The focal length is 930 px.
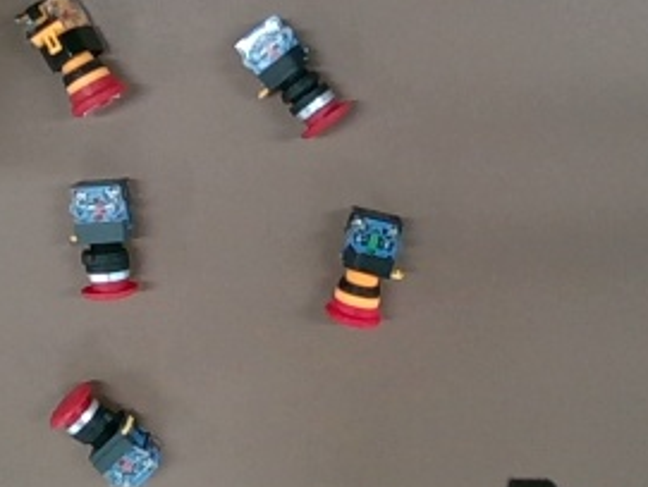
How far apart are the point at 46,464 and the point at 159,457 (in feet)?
0.276

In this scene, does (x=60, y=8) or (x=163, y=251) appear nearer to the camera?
(x=60, y=8)

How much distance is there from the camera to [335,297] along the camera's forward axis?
0.620 meters

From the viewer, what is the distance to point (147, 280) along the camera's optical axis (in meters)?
0.640

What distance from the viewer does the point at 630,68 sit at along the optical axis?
0.608 metres

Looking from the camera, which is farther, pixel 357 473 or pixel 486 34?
pixel 357 473

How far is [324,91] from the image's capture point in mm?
588

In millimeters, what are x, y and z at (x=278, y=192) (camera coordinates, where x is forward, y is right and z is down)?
(625, -31, -35)

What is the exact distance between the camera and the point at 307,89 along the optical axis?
585 mm

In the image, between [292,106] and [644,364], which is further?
[644,364]

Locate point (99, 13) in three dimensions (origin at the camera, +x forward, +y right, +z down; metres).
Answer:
(0.593, -0.147, -0.151)

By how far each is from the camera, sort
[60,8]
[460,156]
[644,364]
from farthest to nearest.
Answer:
[644,364], [460,156], [60,8]

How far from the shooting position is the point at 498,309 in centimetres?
64.9

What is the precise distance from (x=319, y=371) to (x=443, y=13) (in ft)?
0.853

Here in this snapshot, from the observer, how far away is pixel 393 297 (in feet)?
2.119

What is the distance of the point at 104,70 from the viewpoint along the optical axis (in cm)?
58.1

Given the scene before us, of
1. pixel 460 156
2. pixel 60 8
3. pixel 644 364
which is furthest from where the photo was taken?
pixel 644 364

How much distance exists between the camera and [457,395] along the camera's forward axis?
0.665 meters

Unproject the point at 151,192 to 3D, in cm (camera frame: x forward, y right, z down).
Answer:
(62.4, -11.7, -3.5)

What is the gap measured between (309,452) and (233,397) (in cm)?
6.8

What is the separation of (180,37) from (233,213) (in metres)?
0.123

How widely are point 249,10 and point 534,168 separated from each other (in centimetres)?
21.6

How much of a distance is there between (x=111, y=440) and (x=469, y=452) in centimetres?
25.3
